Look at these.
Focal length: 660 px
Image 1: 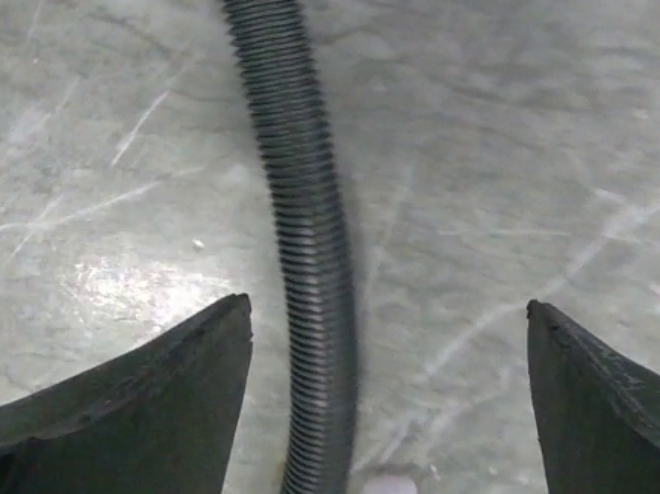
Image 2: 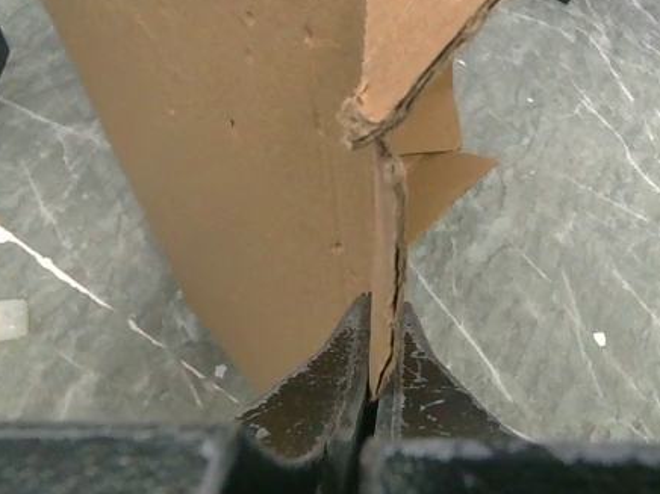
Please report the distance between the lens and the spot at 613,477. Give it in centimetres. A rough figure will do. 3
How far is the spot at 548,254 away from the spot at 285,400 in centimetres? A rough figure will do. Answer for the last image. 40
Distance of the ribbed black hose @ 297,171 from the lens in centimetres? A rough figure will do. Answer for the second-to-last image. 21
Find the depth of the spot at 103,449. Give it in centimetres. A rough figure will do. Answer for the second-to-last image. 8
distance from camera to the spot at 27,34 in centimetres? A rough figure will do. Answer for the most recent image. 52
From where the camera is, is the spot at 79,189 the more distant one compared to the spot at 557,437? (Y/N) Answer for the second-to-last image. Y
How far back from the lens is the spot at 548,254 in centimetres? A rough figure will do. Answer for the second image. 45
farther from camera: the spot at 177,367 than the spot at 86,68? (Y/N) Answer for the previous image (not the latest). N
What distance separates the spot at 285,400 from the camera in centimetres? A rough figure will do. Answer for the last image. 9
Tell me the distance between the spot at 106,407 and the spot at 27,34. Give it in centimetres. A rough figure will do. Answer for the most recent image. 30
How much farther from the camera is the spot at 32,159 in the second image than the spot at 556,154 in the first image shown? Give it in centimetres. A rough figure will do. 23
